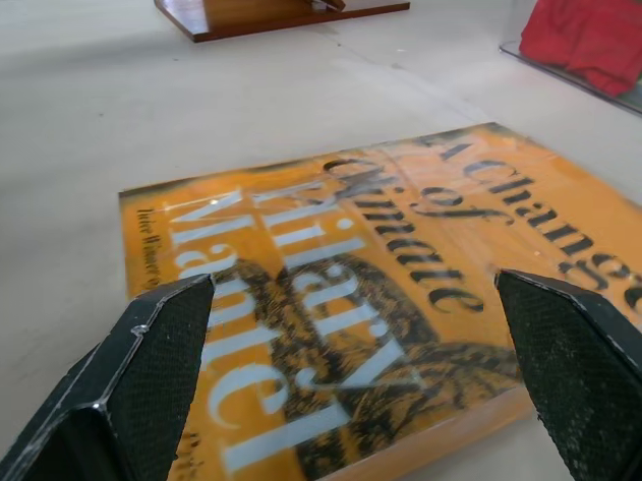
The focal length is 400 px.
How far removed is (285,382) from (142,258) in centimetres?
8.4

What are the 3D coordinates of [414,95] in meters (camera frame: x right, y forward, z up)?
(0.080, 0.345, 0.126)

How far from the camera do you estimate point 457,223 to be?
18.6 cm

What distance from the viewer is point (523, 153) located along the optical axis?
0.758 ft

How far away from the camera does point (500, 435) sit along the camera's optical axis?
0.136 m

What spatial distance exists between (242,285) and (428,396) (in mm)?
79

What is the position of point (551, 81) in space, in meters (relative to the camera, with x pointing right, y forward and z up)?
(0.217, 0.375, 0.149)

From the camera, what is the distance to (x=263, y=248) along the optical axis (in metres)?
0.172

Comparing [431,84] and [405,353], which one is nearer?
[405,353]

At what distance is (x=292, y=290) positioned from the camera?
15.6cm

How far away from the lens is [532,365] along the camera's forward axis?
8.5cm

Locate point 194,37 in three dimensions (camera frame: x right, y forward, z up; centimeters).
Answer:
(-14.0, 43.5, 22.5)

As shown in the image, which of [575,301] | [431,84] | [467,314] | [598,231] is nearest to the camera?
[575,301]

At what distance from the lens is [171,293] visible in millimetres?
81

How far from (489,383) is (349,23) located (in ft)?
1.582

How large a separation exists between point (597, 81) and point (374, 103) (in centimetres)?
19.8

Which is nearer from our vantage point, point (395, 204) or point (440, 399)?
point (440, 399)

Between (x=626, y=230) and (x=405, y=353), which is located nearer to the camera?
(x=405, y=353)

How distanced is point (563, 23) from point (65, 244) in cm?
43.3

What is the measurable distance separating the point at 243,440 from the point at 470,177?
16.8 centimetres

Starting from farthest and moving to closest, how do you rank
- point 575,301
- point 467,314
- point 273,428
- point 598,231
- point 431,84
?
point 431,84, point 598,231, point 467,314, point 273,428, point 575,301

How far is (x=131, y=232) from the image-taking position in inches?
7.06

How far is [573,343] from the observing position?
71 millimetres
